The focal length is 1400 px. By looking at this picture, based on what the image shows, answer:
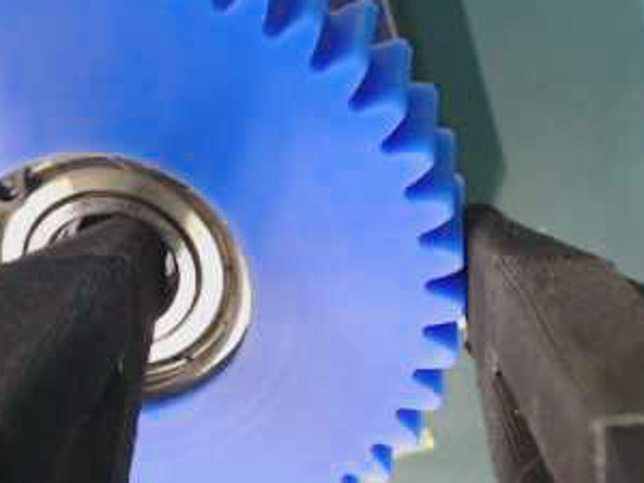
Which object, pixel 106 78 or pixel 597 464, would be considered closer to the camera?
pixel 597 464

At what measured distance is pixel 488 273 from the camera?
0.137m

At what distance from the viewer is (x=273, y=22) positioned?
5.75 inches

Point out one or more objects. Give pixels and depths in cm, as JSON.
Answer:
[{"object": "bearing hub", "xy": [207, 282], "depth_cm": 16.1}]

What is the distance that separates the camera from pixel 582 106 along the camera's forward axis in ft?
0.799

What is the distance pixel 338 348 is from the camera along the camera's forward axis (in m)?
0.162

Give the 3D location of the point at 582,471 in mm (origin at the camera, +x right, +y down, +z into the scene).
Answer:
(20, 17, 106)

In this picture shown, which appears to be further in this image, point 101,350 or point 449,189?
point 449,189

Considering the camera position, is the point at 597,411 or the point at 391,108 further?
the point at 391,108

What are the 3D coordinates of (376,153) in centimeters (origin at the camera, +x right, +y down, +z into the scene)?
(0.6, -0.9, 14.9)

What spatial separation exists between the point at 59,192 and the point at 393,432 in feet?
0.158

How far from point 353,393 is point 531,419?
45 millimetres

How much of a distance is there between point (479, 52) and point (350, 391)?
95 mm

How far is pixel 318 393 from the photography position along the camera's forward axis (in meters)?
0.165

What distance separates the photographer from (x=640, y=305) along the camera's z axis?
0.115 meters

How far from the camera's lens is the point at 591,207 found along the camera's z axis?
251 millimetres

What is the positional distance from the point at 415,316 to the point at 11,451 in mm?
66

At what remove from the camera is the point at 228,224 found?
0.509 ft
